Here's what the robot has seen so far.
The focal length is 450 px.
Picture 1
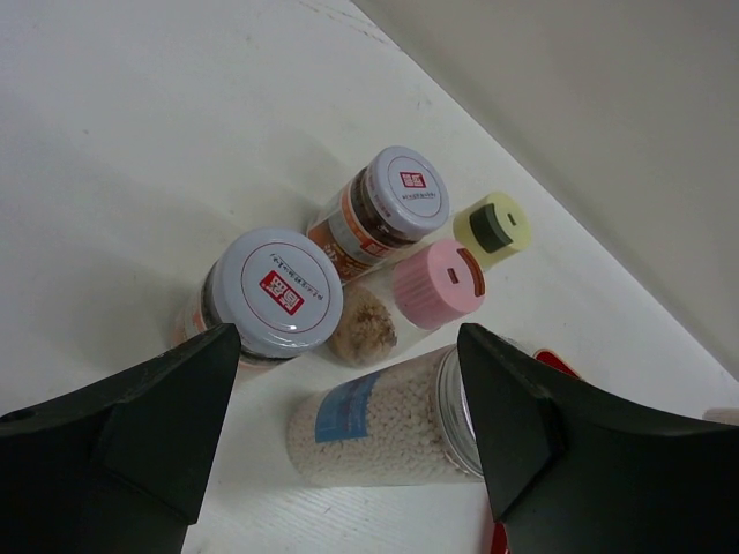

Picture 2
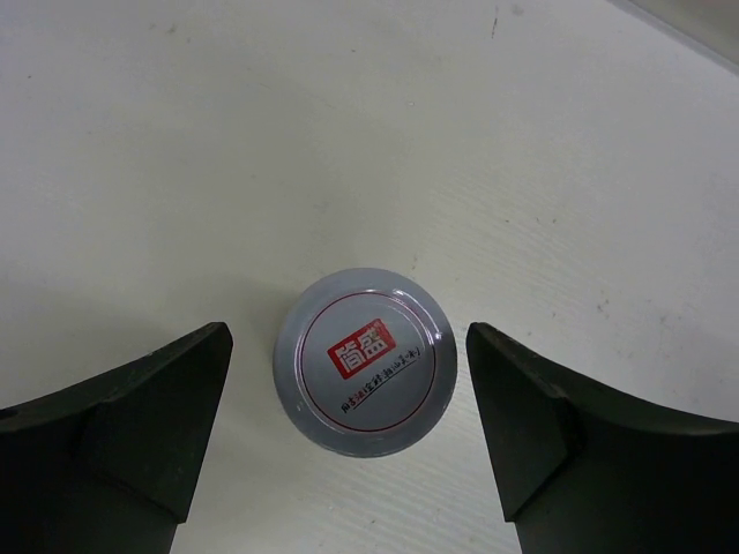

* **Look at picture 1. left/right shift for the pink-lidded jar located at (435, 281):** 46 mm right
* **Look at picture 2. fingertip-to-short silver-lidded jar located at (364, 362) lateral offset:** 6 mm right
